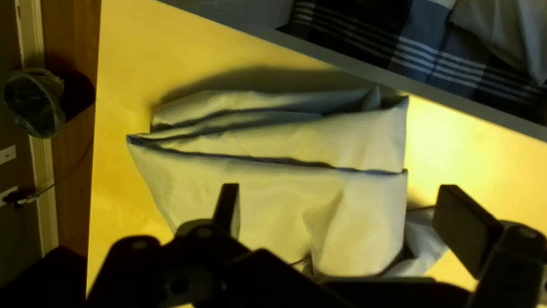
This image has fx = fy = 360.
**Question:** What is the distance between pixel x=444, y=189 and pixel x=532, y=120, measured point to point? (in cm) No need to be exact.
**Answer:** About 58 centimetres, straight-line.

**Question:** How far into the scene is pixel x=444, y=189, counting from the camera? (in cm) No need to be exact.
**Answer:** About 15 centimetres.

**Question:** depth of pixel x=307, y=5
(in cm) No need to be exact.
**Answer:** 62 centimetres from the camera.

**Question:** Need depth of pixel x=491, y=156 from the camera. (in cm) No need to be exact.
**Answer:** Somewhere near 25 centimetres.

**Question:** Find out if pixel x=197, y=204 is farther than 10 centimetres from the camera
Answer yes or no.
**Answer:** yes

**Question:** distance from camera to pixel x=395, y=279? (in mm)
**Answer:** About 99 millimetres from the camera.

